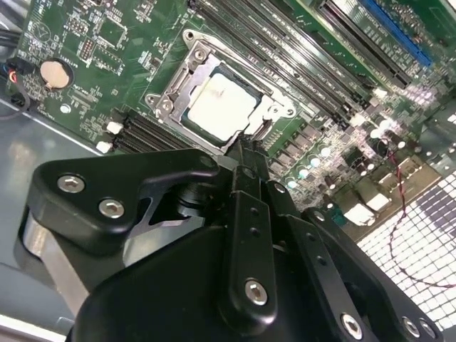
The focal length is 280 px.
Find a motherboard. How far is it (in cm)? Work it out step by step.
Location: (325, 80)
Edge pixels: (35, 104), (450, 104)
Size in the image = 450 - 35 = 415 px
True size: about 32.6 cm
Depth = focal length * true size / size in the image = 280 * 32.6 / 415 = 22.0 cm
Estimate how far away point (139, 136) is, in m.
0.232
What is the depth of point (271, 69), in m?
0.205
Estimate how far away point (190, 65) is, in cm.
20.2
